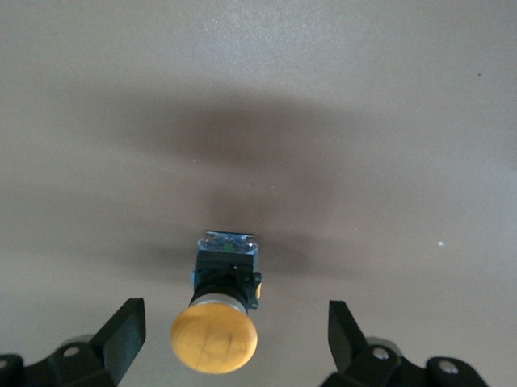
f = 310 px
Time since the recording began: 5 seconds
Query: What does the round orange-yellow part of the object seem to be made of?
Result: It seems to be made of plastic or painted wood.
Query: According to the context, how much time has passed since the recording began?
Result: 5 seconds
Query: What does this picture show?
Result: It shows a gripper's two black fingers on either side of a small dark object with a round orange-yellow end, on a plain greyish surface.
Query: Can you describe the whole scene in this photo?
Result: A small device with a round, orange-yellow disc at one end and a dark body sits on a plain greyish surface. Two black gripper fingers reach in from the bottom corners, one on each side of it. A soft, dark shadow falls across the surface behind the object.
